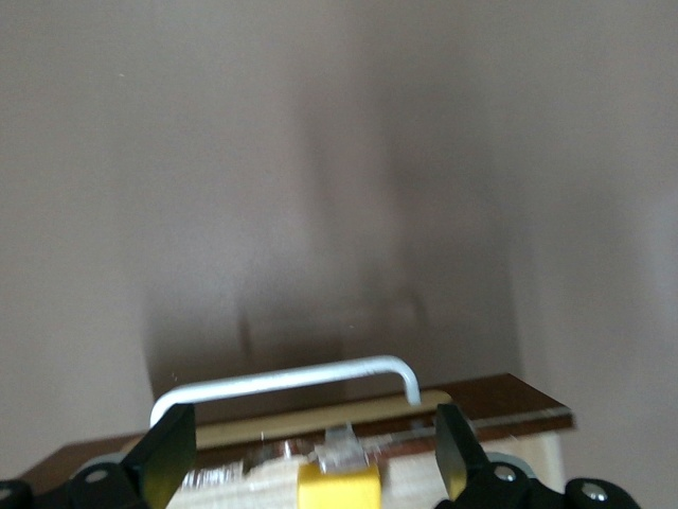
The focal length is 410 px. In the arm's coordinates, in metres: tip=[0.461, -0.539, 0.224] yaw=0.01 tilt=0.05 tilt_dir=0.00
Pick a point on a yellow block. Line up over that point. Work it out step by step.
Yellow block: pixel (339, 486)
Going straight down, the gripper lands at: (320, 303)
Gap right in the picture ~ 0.011 m
Gap up in the picture ~ -0.099 m
Picture right, in the arm's axes = (cos(yaw), sin(yaw)) = (cos(0.01), sin(0.01)) = (1.000, 0.010)
Picture up, in the arm's axes = (-sin(yaw), cos(yaw)) = (-0.010, 1.000)
Move = gap right * picture right + gap up * picture up = 0.011 * (1.000, 0.010) + (-0.099) * (-0.010, 1.000) = (0.012, -0.099) m
Target = tip + move = (0.461, -0.539) + (0.012, -0.099) = (0.473, -0.638) m
Distance to move = sqrt(0.012**2 + (-0.099)**2) = 0.100 m
Already lined up (within 0.02 m)? 0.100 >= 0.02, so no
